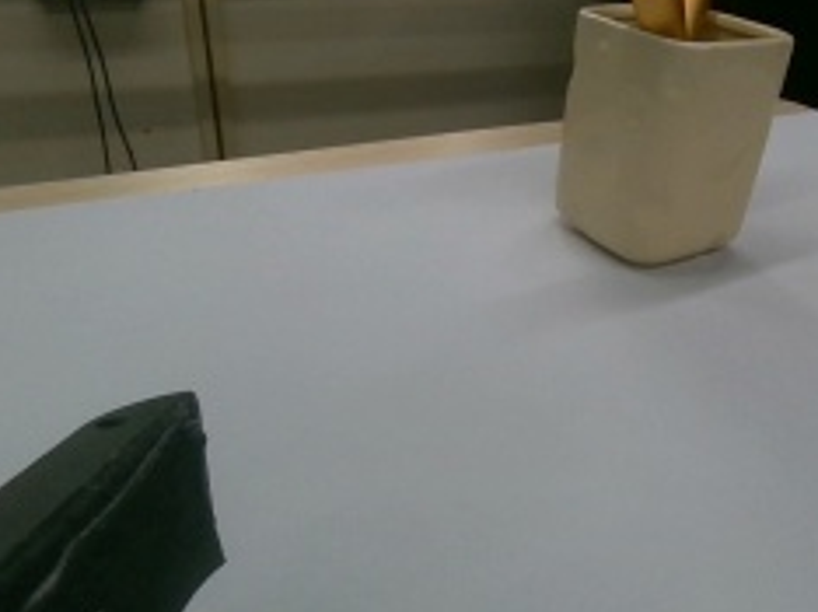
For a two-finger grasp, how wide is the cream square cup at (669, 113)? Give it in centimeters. around 9.6 centimeters
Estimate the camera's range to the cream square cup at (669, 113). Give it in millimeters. around 330 millimeters
